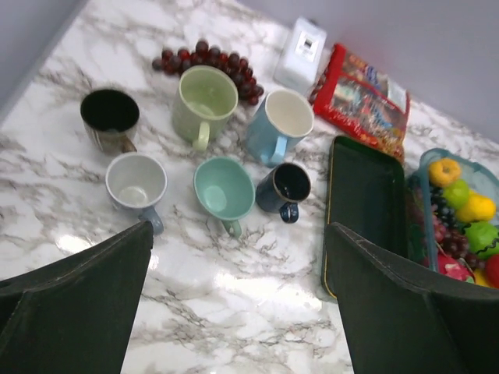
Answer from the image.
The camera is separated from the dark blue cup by 50.0 cm.
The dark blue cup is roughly 6.8 cm across.
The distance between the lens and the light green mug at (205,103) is 50.0 cm.
